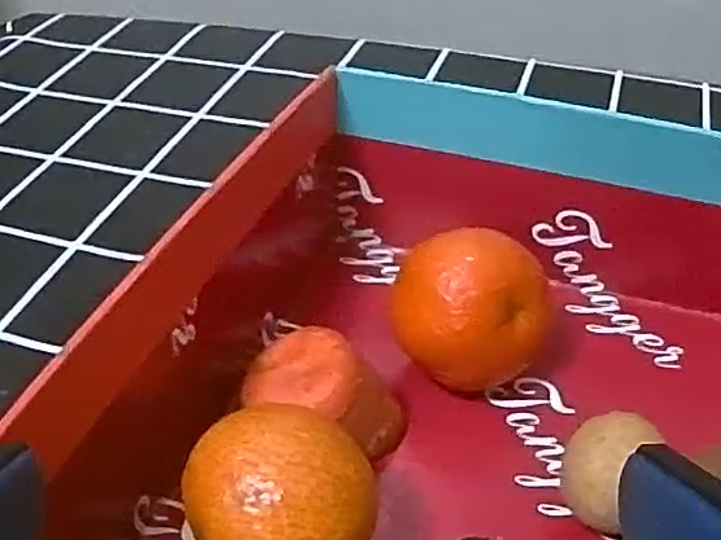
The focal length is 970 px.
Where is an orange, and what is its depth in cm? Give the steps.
Position in the image: (280, 494)
Edges: (183, 502), (375, 502)
Apparent span = 375 - 183 = 192 px
Actual span ≈ 3.7 cm
Depth = focal length * actual span / apparent span = 970 * 3.7 / 192 = 18.7 cm
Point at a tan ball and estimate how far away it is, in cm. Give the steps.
Position in the image: (590, 475)
Edges: (578, 517), (629, 412)
Apparent span = sqrt((629 - 578)^2 + (517 - 412)^2) = 117 px
Actual span ≈ 2.6 cm
Depth = focal length * actual span / apparent span = 970 * 2.6 / 117 = 21.6 cm
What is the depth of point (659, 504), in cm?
11.8
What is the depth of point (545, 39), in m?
0.46
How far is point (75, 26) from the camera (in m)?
0.46
